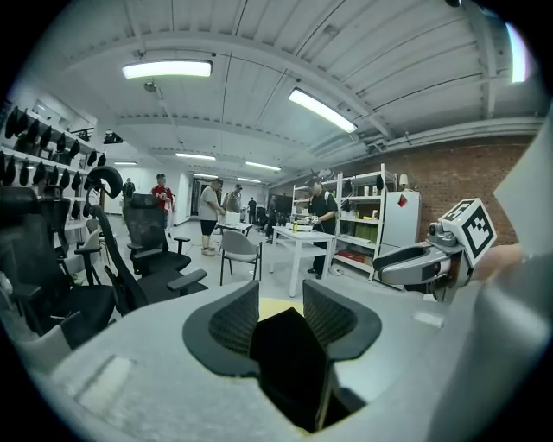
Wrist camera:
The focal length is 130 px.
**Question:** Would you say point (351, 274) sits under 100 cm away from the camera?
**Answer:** no

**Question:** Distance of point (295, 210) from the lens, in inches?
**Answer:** I'd say 165.4 in.

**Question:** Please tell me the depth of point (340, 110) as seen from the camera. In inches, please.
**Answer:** I'd estimate 67.3 in.

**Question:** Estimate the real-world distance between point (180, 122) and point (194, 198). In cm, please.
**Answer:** roughly 406.9 cm

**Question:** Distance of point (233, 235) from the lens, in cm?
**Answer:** About 135.4 cm.

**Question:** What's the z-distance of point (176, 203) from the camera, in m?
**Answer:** 4.421 m.

